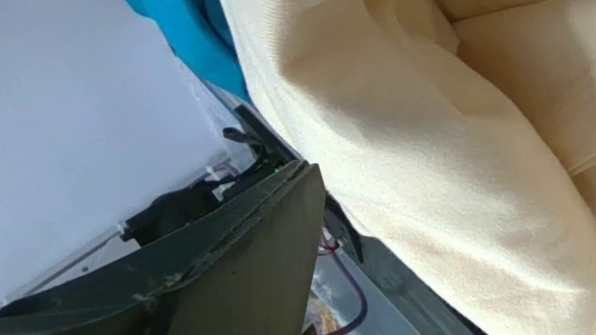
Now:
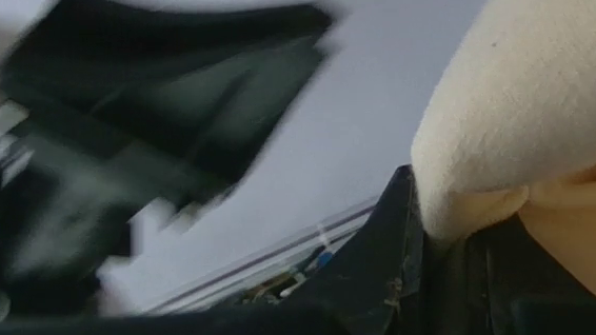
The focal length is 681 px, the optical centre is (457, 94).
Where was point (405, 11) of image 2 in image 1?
[37, 57]
